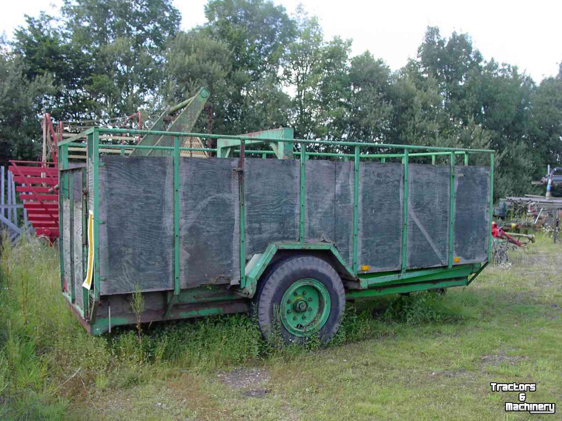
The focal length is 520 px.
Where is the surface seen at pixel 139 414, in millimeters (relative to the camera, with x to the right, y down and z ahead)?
(-1163, 1680, 4253)

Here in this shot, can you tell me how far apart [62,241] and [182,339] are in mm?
1998

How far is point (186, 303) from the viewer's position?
548 centimetres

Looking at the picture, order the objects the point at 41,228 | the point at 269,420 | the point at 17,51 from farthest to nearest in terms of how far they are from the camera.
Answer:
the point at 17,51
the point at 41,228
the point at 269,420

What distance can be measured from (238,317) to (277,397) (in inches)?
55.0

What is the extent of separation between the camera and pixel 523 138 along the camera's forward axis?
107ft

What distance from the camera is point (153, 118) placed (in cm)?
1889

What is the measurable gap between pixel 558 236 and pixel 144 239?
17487 millimetres

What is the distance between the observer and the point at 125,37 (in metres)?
21.7

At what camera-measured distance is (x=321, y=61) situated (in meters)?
24.5

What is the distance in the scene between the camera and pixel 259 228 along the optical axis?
5.63m

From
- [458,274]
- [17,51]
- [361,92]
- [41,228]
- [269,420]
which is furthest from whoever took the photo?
[361,92]

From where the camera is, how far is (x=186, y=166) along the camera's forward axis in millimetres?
5222

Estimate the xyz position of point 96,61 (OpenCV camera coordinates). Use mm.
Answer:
(-7350, -5964, 20654)

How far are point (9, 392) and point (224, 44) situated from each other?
19.8 meters

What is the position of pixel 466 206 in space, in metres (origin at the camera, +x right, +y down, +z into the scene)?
(2.59, -0.05, 7.22)

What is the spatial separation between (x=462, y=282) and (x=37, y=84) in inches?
648

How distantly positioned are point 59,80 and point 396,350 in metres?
18.7

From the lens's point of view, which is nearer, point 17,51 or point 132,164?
point 132,164

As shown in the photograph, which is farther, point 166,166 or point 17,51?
point 17,51

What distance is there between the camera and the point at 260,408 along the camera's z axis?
4418 mm

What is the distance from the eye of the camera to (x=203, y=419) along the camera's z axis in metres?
4.23

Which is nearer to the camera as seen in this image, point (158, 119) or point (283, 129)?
point (283, 129)
